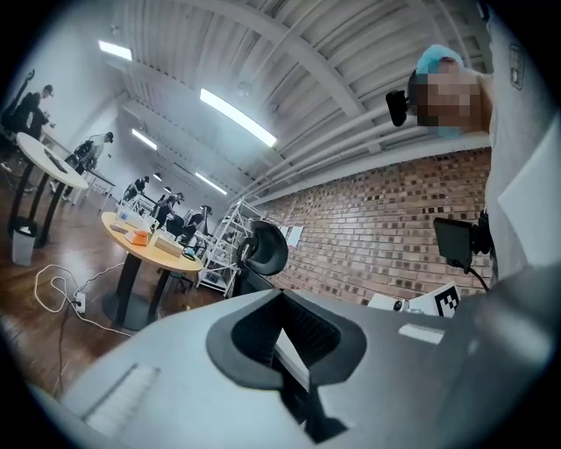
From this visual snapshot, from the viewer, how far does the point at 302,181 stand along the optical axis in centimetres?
229.5

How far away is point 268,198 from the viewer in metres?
3.165

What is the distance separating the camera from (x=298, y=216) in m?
1.859

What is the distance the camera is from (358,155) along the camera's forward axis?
1.487 metres

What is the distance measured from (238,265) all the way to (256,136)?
1632mm

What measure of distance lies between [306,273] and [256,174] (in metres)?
2.887

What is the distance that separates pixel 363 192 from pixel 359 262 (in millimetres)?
709

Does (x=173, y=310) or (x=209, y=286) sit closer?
(x=173, y=310)

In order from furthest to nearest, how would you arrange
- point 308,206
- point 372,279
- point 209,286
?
point 209,286
point 308,206
point 372,279

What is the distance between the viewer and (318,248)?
4.227 feet

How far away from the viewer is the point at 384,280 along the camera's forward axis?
698 mm

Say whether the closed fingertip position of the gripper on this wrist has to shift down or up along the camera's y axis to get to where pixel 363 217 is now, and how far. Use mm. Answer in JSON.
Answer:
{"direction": "up", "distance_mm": 103}

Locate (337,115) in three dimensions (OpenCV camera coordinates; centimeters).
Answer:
(72.5, -134.7, 129.8)

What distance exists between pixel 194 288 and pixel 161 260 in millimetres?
1676

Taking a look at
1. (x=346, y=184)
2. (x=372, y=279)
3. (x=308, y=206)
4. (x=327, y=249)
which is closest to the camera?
(x=372, y=279)

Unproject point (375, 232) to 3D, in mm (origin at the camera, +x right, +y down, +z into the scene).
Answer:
(754, 73, 908)

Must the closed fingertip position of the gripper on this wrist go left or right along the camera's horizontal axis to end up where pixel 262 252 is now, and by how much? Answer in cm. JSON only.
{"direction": "left", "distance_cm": 6.8}

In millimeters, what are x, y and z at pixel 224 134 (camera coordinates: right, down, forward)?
(-1145, -1867, 2359)

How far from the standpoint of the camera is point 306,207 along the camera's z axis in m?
1.815

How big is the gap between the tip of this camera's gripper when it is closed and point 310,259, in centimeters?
125.8

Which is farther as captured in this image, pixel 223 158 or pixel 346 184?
pixel 223 158

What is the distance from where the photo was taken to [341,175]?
1566mm

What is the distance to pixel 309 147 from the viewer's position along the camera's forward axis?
1.527 metres

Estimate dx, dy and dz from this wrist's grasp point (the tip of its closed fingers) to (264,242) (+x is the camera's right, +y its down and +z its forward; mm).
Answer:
(-62, 14, 354)

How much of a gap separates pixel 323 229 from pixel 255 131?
141.6cm

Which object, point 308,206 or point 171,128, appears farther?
point 171,128

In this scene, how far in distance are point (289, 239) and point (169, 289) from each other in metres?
1.776
